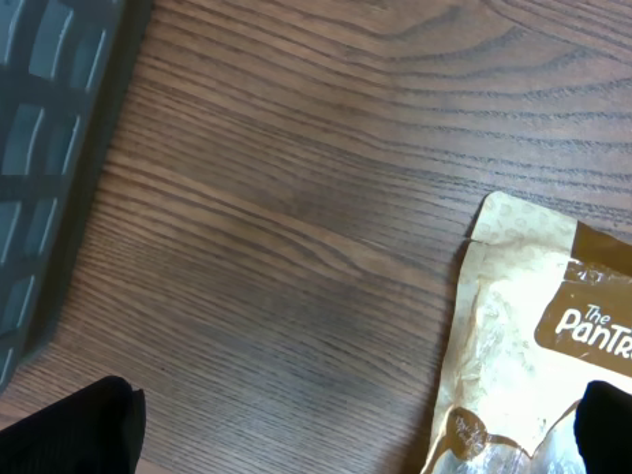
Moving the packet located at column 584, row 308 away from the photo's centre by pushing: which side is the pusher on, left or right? left
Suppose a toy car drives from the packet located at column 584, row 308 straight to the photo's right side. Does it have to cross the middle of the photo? no
